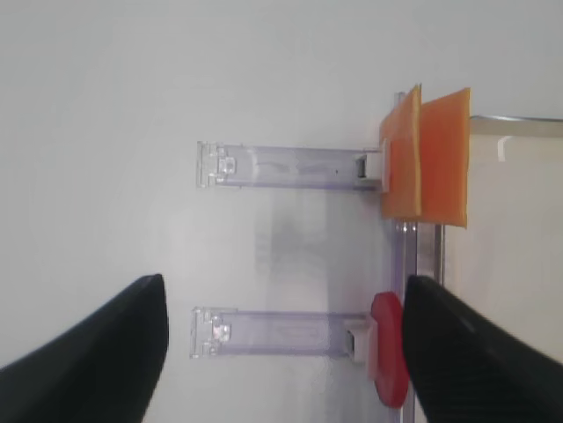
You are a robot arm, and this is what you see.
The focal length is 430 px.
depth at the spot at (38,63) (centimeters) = 36
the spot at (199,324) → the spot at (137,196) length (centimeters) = 12
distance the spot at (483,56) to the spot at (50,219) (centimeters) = 39
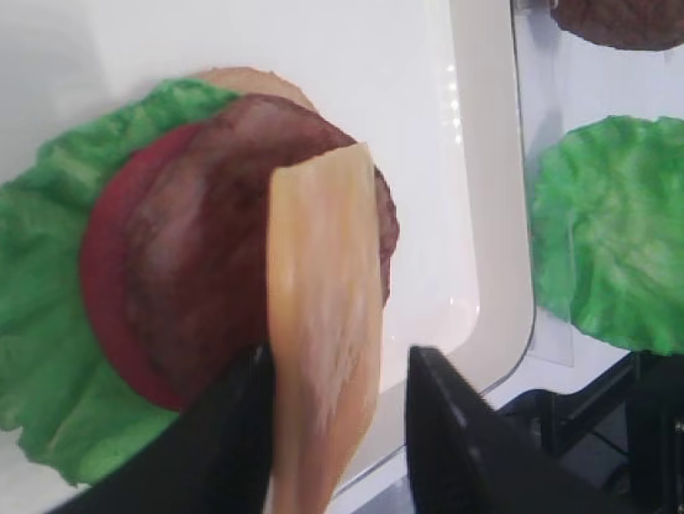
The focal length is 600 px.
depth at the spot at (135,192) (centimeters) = 15
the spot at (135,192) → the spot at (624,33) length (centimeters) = 22
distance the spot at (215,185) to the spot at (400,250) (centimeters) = 12
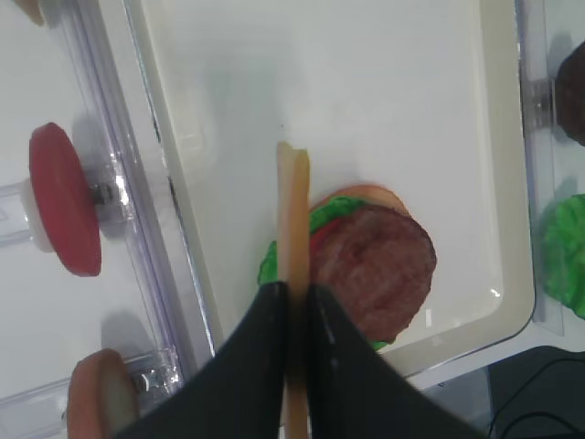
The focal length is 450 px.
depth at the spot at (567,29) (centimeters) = 34
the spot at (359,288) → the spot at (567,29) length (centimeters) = 25
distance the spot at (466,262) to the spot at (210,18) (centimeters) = 26
